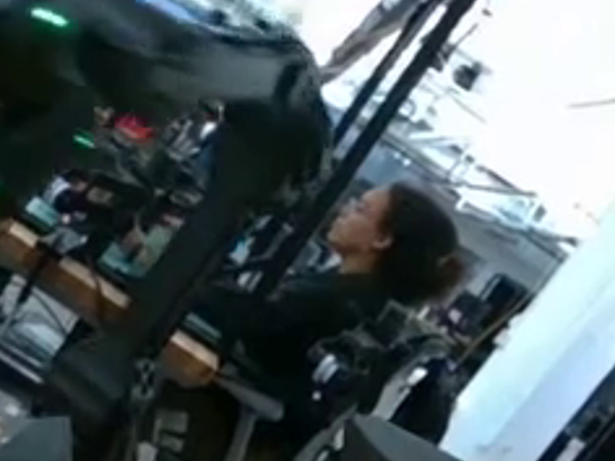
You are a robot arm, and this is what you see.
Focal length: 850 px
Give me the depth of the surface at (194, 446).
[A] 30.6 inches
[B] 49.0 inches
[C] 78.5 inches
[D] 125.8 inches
[C]
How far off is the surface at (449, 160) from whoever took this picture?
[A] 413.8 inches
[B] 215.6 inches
[B]
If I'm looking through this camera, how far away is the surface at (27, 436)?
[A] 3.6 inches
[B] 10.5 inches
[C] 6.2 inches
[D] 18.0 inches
[A]
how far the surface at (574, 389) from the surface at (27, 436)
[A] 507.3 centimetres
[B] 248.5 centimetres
[A]
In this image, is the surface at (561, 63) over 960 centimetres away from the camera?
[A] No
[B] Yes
[A]
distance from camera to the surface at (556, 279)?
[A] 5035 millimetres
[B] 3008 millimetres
[A]
